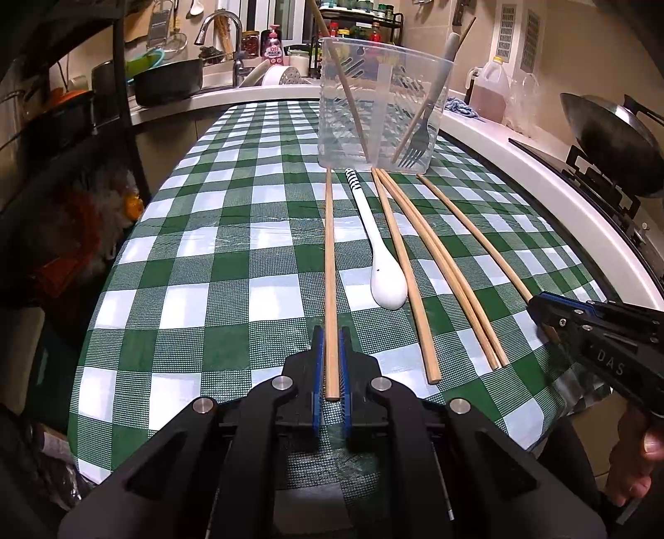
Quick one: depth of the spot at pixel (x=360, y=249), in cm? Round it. 18 cm
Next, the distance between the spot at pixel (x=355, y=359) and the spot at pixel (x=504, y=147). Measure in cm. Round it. 41 cm
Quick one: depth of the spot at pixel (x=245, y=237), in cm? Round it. 18 cm
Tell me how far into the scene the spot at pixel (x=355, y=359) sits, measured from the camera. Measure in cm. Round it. 10 cm
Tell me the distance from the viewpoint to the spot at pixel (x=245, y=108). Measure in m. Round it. 0.54 m
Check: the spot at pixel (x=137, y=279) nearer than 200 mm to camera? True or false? True
